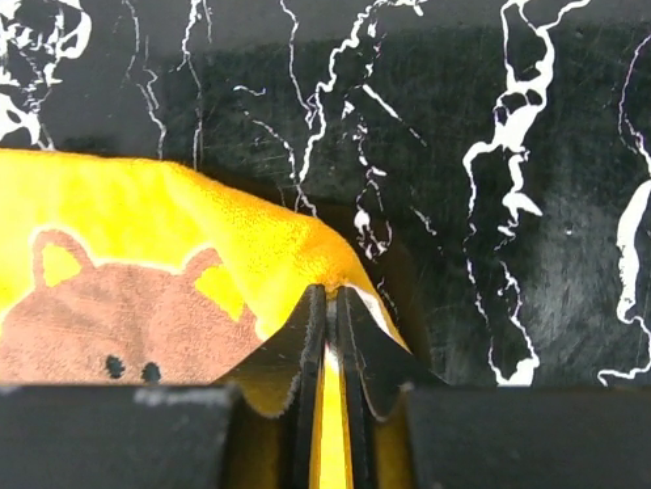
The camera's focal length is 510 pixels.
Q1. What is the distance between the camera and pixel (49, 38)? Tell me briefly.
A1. Looking through the camera, pixel (49, 38) is about 224 mm away.

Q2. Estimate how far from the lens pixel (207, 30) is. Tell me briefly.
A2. The distance from the camera to pixel (207, 30) is 203 mm.

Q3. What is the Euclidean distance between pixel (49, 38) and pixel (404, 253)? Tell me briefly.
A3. Taking depth into account, pixel (49, 38) and pixel (404, 253) are 181 mm apart.

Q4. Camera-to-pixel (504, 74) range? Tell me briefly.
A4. Pixel (504, 74) sits 174 mm from the camera.

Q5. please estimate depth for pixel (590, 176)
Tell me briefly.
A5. Pixel (590, 176) appears at a camera distance of 170 mm.

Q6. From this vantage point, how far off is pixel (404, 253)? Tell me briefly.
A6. The depth of pixel (404, 253) is 193 mm.

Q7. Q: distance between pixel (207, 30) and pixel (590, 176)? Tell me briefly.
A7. Going straight from pixel (207, 30) to pixel (590, 176) covers 153 mm.

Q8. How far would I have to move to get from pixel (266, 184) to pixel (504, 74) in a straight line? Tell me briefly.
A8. The distance separating pixel (266, 184) and pixel (504, 74) is roughly 97 mm.

